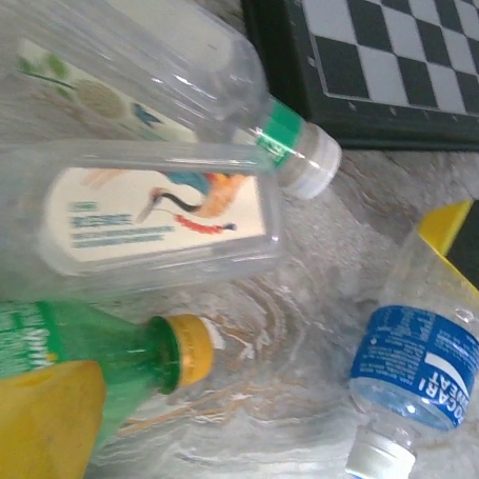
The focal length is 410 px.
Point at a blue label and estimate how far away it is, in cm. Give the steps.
Location: (413, 350)
Endpoints: (366, 332), (473, 383)
Size in the image = sqrt((473 - 366)^2 + (383 - 332)^2) = 119 px
Real size: about 6.0 cm
Distance from the camera = focal length * real size / size in the image = 410 * 6.0 / 119 = 20.7 cm
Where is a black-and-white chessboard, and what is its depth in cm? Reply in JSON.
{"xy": [394, 60], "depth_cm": 29.8}
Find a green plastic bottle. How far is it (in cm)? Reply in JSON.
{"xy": [162, 355], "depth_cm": 16.4}
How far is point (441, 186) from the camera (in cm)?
37.1
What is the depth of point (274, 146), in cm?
20.8
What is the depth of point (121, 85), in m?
0.17
